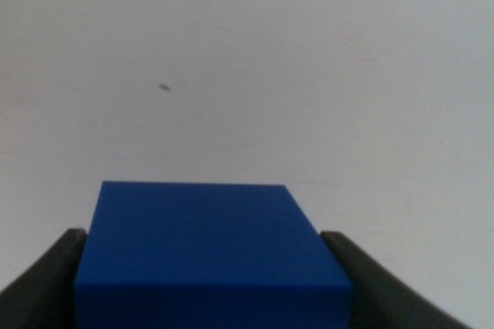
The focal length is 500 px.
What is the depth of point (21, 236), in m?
0.267
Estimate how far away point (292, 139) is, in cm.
26.8
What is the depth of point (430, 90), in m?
0.268
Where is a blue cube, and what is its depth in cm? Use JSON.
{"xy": [208, 261], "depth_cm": 10.5}
